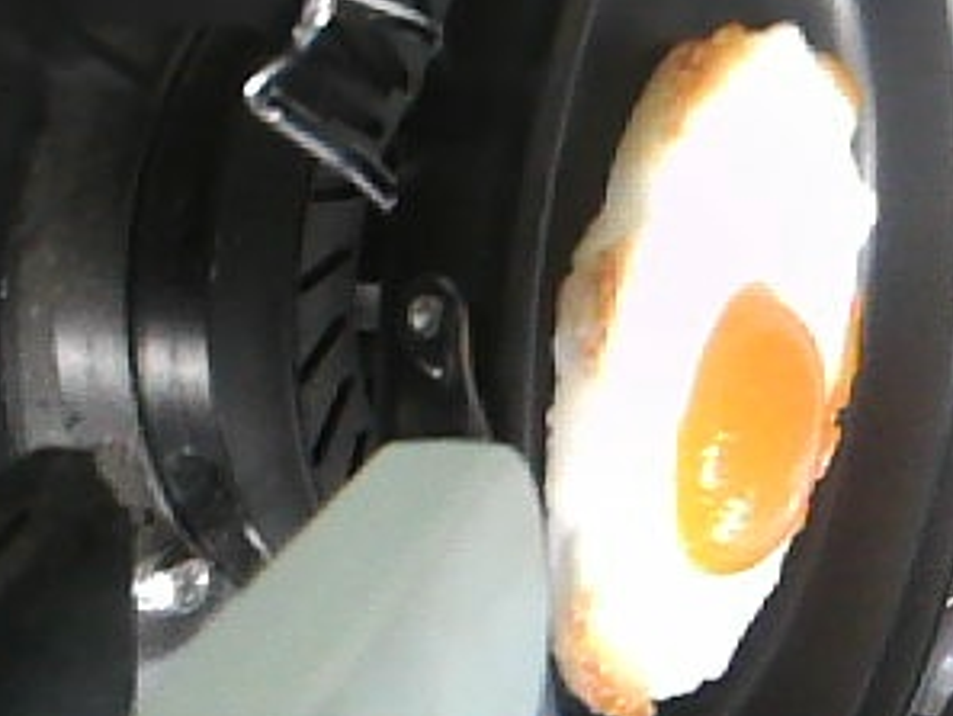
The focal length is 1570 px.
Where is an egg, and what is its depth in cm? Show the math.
Pixel: (707, 316)
Edges: (659, 702), (745, 30)
Apparent size = √((745 - 659)² + (702 - 30)²) = 677 px
Real size ≈ 9.8 cm
Distance = focal length × real size / apparent size = 1570 × 9.8 / 677 = 22.7 cm
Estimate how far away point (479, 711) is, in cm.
11.0
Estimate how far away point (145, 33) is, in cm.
19.0
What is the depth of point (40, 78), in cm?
18.9
